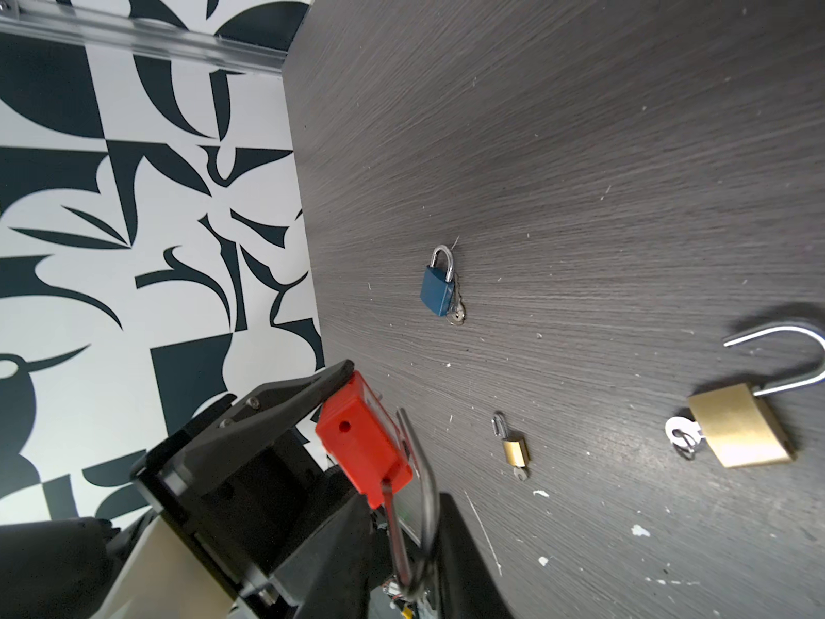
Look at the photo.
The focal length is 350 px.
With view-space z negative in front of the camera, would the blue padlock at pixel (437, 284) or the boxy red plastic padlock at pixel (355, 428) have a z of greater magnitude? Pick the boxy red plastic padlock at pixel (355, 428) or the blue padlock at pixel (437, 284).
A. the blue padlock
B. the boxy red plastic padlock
A. the blue padlock
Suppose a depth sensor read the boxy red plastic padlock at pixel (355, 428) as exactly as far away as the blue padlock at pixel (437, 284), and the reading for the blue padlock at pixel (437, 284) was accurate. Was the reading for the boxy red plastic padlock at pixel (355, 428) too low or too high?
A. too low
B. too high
B. too high
